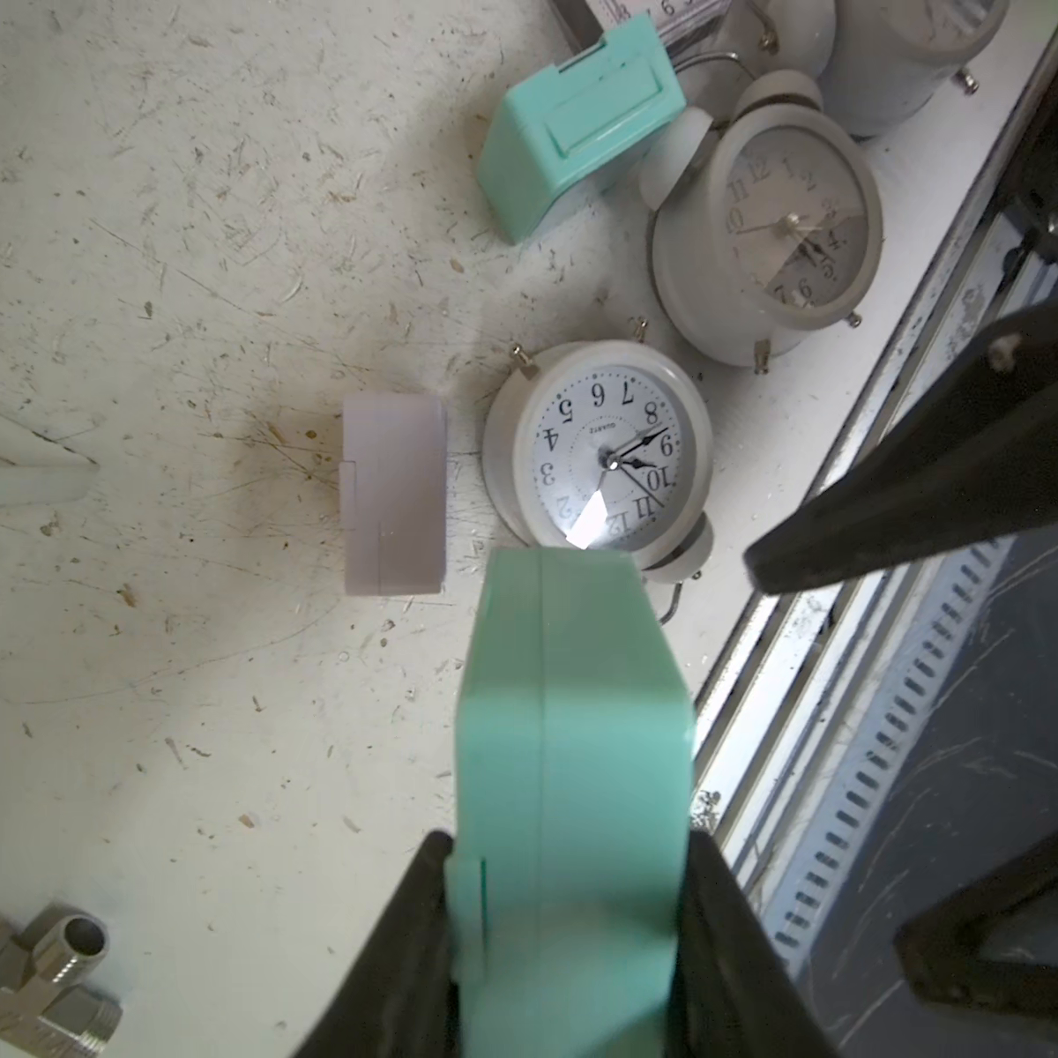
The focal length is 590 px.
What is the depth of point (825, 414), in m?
0.291
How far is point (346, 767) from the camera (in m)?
0.241
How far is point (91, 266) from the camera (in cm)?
20.2
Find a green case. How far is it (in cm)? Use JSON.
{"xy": [567, 861], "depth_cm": 7.3}
